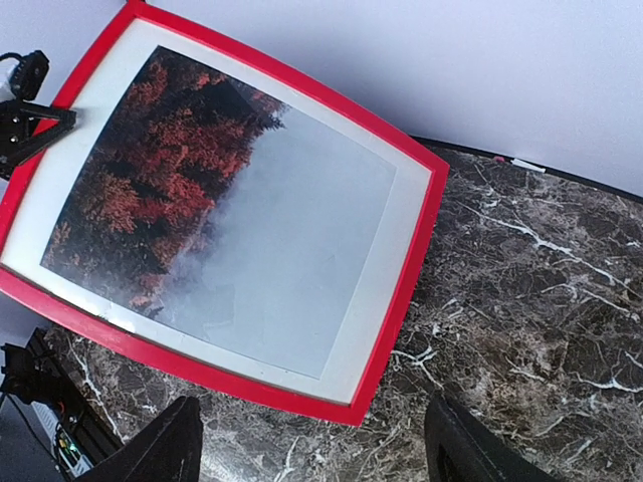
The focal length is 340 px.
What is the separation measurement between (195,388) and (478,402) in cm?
38.7

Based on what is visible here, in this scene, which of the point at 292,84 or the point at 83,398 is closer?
the point at 292,84

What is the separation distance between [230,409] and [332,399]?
0.17 meters

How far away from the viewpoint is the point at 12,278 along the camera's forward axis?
231mm

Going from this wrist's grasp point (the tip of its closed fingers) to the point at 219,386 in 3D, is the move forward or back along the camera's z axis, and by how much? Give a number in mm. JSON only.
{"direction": "forward", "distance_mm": 199}

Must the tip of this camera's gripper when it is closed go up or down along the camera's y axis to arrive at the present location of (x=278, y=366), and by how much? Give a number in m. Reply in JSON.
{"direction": "down", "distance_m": 0.068}

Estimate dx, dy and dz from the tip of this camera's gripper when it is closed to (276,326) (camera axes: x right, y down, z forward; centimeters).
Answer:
(-3.4, 2.9, 22.6)

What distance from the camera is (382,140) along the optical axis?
14.87 inches

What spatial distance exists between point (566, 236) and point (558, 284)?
0.09 m

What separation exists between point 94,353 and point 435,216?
2.050 ft

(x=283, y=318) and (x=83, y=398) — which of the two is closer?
(x=283, y=318)

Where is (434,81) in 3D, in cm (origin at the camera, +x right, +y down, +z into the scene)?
(20.4, -26.8, 51.0)

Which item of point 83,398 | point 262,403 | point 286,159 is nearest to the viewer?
point 262,403

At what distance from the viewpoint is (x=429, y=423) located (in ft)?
0.32

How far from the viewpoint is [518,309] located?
393 mm

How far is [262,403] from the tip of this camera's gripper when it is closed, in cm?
24.0

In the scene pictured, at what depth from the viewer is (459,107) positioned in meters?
0.53

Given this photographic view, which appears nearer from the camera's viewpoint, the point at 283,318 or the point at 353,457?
the point at 283,318

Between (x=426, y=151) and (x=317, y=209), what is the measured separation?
0.17 m

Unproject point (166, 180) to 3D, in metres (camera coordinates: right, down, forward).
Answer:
(-0.134, -0.056, 0.293)

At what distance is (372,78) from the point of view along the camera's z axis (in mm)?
571

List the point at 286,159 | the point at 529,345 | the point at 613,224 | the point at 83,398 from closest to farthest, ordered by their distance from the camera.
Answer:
the point at 286,159
the point at 529,345
the point at 613,224
the point at 83,398

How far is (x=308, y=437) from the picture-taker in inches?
15.01

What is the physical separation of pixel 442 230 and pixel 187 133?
1.230 ft

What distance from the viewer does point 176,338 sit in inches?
11.25

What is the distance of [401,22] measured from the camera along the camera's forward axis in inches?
17.66

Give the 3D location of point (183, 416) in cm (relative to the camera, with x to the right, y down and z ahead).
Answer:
(-3.7, 5.0, 8.5)
